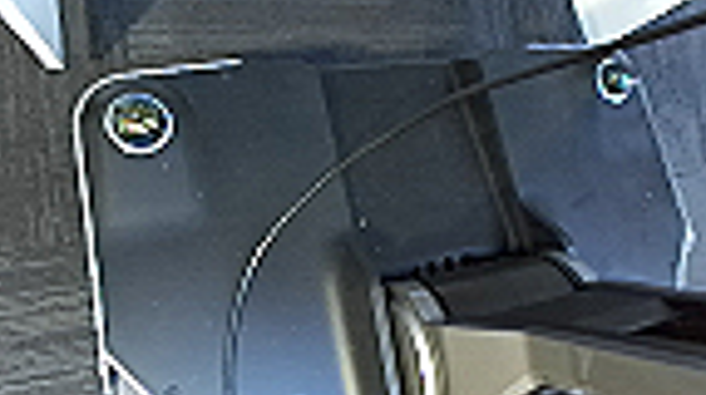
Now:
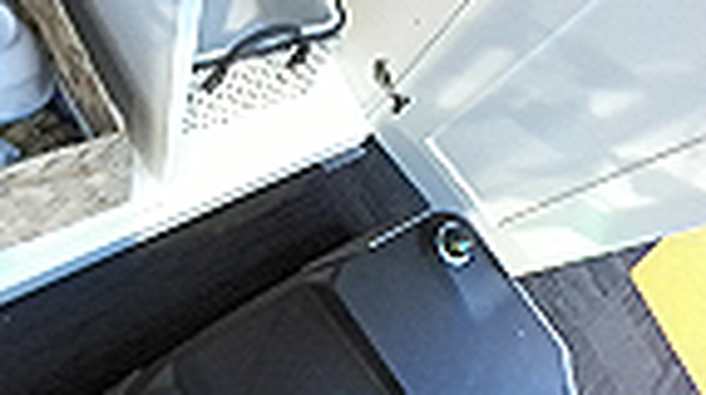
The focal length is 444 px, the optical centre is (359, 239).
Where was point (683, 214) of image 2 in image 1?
out of view
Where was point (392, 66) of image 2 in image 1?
out of view
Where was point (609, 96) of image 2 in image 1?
out of view
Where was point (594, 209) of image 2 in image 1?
out of view
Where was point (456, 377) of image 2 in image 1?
[567, 197]
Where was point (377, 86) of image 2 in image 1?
out of view
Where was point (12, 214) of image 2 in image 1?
out of view
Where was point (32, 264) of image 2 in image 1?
out of view
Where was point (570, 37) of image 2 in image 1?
out of view
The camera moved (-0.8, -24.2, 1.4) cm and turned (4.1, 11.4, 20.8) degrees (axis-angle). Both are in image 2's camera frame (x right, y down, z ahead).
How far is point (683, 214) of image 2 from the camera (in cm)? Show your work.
In image 1: out of view, so can't triangulate
Depth by eye ≈ 55.0 cm
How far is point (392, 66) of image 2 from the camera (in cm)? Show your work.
In image 1: out of view, so can't triangulate
Depth by eye ≈ 75.6 cm
